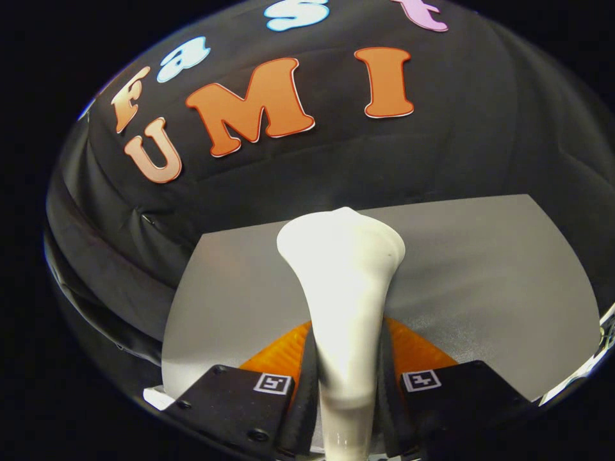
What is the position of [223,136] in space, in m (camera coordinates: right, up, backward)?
(-0.299, 0.362, -0.606)

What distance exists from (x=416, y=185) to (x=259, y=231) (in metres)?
0.705

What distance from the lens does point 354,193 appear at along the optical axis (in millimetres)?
798

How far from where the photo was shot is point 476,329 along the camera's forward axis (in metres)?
0.119

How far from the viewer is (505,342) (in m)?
0.094

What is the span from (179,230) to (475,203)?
46.93 inches

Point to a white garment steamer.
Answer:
(343, 282)

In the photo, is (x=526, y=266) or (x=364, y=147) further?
(x=364, y=147)

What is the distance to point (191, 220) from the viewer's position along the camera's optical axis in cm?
91.7

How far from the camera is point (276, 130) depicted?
1.990 ft

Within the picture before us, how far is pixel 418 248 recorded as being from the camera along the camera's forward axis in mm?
208

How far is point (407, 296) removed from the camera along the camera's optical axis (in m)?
0.170

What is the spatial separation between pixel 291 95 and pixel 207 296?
0.627 metres

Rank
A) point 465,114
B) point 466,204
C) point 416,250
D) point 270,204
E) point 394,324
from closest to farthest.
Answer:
point 394,324
point 416,250
point 466,204
point 465,114
point 270,204

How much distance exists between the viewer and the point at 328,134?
0.619 meters

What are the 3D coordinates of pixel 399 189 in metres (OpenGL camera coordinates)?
(0.361, 0.192, -0.769)

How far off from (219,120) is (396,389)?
77.8 centimetres
